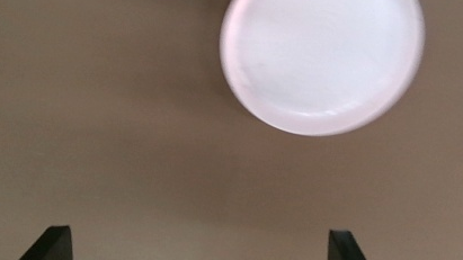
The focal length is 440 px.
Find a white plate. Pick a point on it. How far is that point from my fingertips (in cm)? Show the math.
Where the fingertips would meet: pixel (203, 240), depth ~ 16.4 cm
White plate: pixel (321, 39), depth ~ 42.3 cm
Forward = object depth - fingertip depth = 42.3 - 16.4 = 25.9 cm
Right of the fingertips ~ 9.7 cm
Down from the fingertips ~ -10.0 cm
Distance = sqrt(forward**2 + right**2 + down**2) = sqrt(25.9**2 + 9.7**2 + (-10.0)**2) = 29.4 cm
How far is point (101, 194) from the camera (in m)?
0.489
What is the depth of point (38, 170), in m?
0.477
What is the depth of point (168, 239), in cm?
51.3
